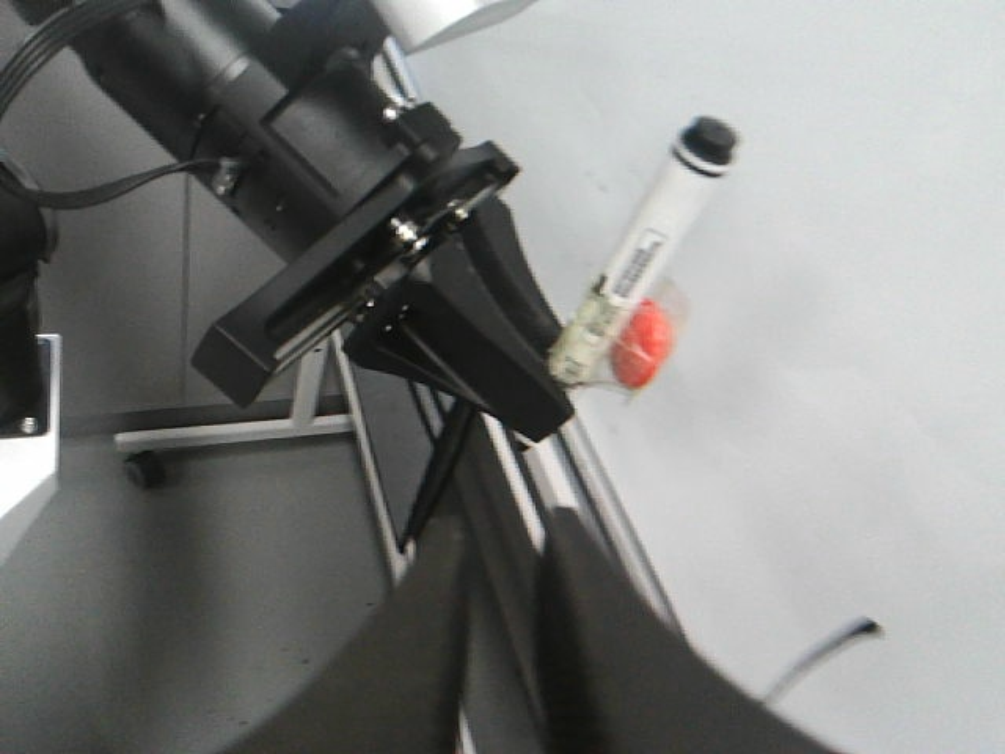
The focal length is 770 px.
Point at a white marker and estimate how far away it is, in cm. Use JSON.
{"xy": [699, 161], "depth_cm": 19.1}
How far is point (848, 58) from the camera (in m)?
0.291
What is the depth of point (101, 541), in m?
1.182
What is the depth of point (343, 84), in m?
0.227
